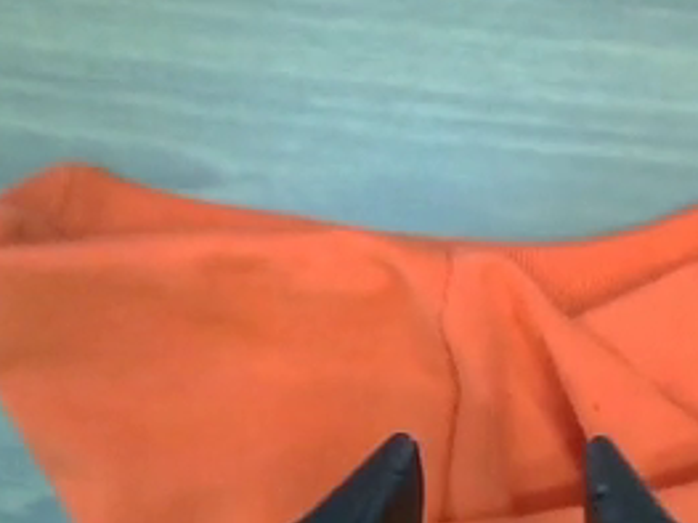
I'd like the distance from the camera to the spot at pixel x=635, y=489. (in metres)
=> 0.114 m.
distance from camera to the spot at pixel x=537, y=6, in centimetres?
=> 20.6 cm.
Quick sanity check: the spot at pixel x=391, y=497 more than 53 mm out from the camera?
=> Yep.
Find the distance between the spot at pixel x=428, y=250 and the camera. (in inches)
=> 7.9 in.
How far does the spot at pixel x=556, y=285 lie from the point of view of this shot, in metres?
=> 0.201 m.
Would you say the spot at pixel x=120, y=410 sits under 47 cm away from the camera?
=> Yep.
